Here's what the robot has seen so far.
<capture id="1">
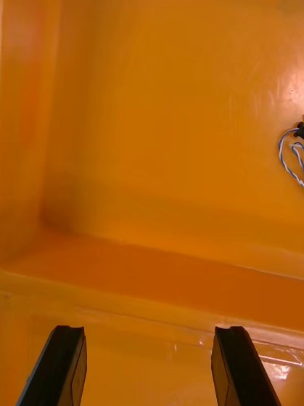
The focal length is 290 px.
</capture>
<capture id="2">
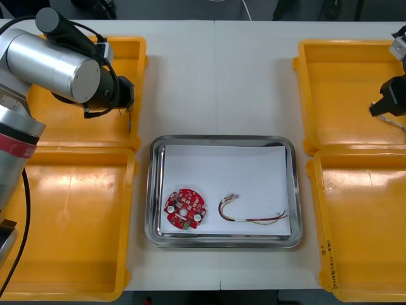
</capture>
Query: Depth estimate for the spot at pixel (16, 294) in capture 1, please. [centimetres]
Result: 19.8 cm
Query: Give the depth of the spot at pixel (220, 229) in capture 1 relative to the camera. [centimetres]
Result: 24.4 cm
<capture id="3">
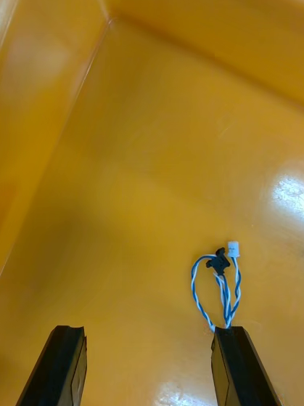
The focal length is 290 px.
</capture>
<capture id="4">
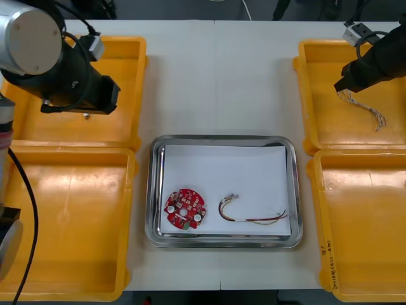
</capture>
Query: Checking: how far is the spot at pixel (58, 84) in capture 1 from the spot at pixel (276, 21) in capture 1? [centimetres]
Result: 16.4 cm
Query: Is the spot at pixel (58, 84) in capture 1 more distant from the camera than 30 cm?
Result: no
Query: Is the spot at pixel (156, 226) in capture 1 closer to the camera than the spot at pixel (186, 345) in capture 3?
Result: no
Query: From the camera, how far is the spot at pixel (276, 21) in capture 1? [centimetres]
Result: 19.5 cm
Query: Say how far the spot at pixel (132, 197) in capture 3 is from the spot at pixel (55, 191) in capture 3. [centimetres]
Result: 4.5 cm
